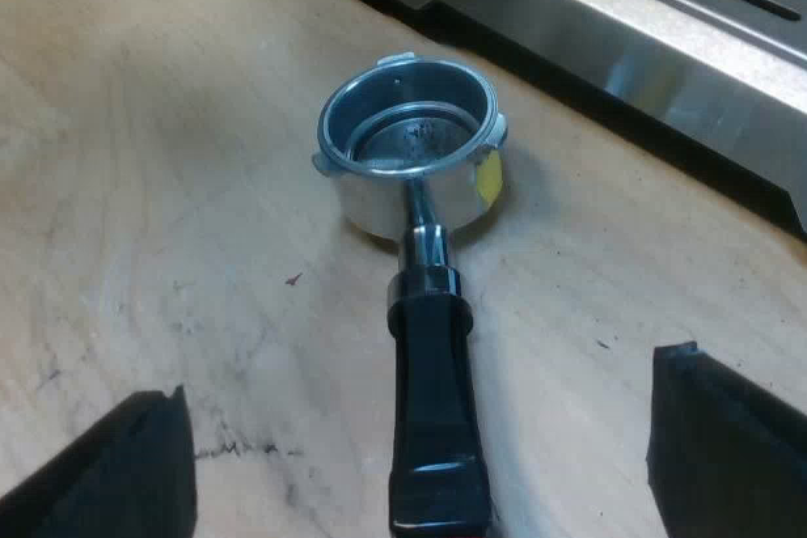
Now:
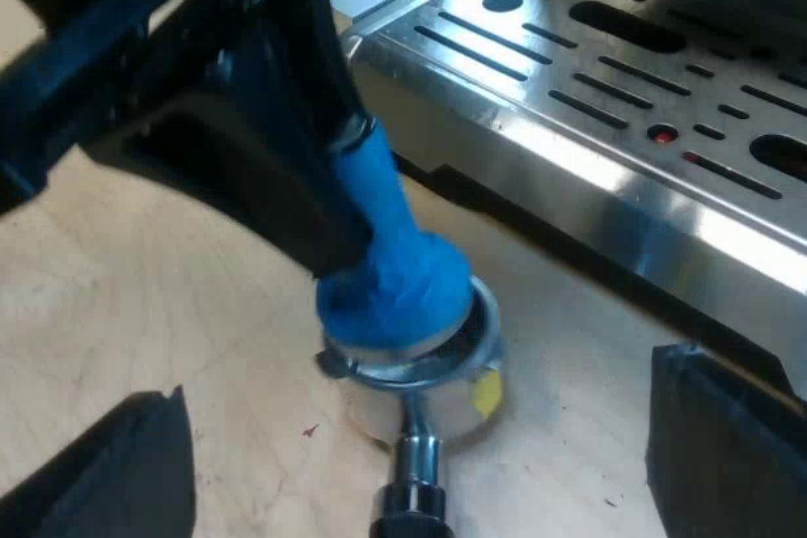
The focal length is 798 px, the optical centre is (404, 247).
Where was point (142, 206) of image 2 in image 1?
[109, 54]
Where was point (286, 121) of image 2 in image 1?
out of view
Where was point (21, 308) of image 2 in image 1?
out of view
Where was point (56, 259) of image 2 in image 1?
[21, 111]
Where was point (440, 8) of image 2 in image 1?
out of view
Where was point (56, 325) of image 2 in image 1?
[24, 178]
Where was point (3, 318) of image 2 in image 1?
out of view
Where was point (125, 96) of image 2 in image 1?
out of view
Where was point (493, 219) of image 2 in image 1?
[486, 62]
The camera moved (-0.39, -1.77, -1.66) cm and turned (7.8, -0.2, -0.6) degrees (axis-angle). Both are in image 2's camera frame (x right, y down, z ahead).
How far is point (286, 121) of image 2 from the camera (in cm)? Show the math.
In image 1: out of view, so can't triangulate
Estimated depth ≈ 19.3 cm
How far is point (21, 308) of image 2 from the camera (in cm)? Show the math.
In image 1: out of view, so can't triangulate
Estimated depth ≈ 34.5 cm
